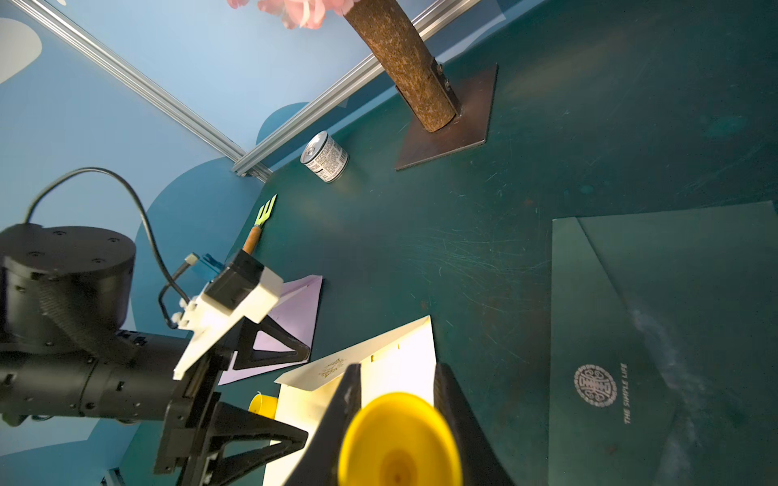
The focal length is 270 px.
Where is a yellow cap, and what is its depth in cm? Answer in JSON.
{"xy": [382, 463], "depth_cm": 7.1}
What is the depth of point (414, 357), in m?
0.249
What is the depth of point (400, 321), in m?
0.279
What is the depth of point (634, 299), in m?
0.175
